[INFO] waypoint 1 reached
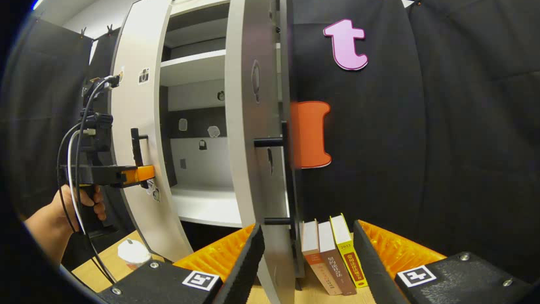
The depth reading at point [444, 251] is 55.3 cm.
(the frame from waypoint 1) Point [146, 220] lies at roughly 37.4 cm from the camera.
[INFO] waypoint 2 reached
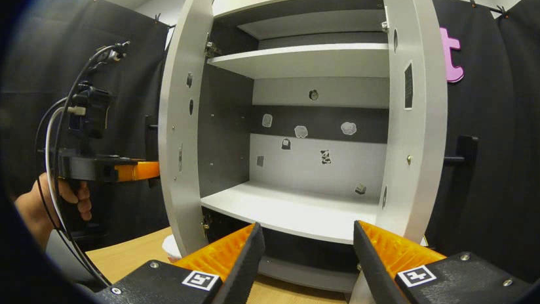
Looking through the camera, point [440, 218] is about 57.1 cm away.
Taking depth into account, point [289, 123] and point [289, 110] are 4.9 cm apart.
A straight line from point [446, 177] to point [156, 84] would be 131.1 cm long.
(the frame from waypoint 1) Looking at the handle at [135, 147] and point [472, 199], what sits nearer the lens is the handle at [135, 147].
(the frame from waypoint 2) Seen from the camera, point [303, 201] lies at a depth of 63.0 cm.
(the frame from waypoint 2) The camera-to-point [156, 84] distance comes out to 84.9 cm.
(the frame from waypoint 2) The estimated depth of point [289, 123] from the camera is 70.9 cm.
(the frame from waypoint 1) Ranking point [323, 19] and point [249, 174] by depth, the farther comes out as point [323, 19].
